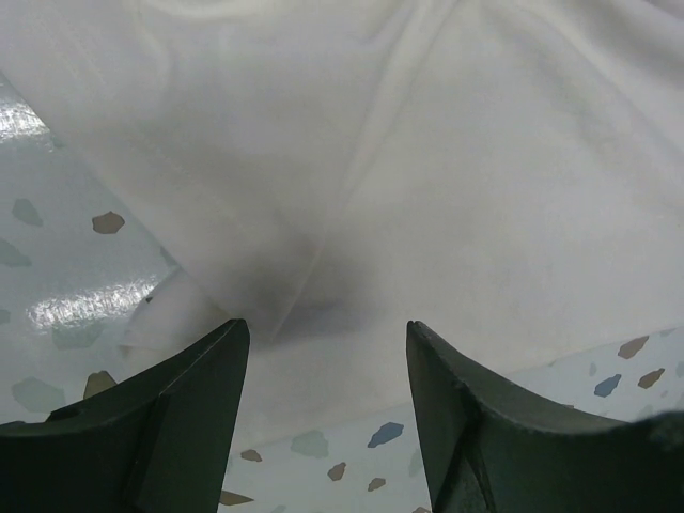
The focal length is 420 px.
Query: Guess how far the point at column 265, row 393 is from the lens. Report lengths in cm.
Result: 18.2 cm
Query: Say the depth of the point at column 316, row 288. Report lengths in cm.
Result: 17.3 cm
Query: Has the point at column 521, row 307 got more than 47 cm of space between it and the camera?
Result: no
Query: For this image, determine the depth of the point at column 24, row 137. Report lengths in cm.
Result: 13.2 cm
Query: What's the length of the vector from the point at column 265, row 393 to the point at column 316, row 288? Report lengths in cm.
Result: 5.3 cm
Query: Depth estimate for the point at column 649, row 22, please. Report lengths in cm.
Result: 17.7 cm
